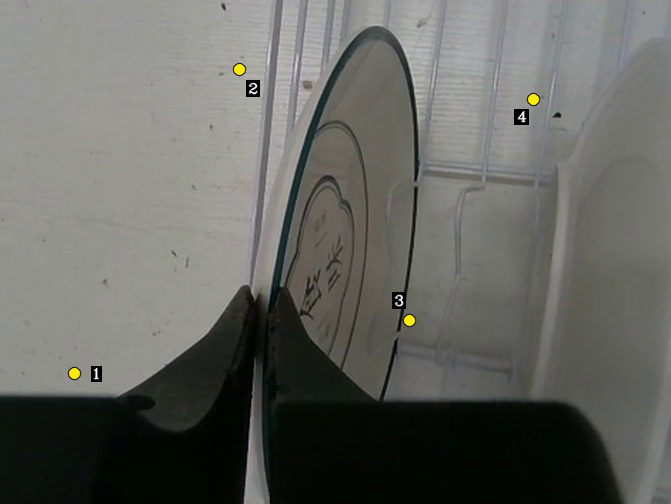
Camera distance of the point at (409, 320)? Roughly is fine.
345 mm
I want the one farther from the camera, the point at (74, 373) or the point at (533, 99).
the point at (74, 373)
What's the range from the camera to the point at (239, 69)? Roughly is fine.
342 mm
